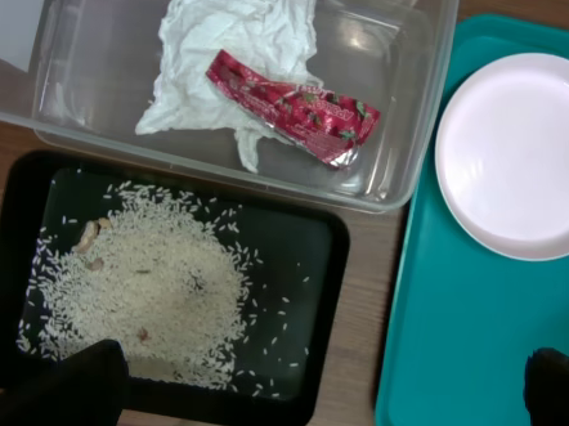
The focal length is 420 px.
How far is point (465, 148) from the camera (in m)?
0.383
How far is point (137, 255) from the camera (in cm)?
36.0
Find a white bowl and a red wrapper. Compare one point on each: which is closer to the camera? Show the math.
White bowl: pixel (534, 144), depth ≈ 39.1 cm
Red wrapper: pixel (328, 122), depth ≈ 33.8 cm
Comparison: 33.8 < 39.1
Closer: red wrapper
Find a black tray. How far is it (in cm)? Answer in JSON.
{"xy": [299, 236], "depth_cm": 37.5}
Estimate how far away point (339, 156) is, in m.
0.344
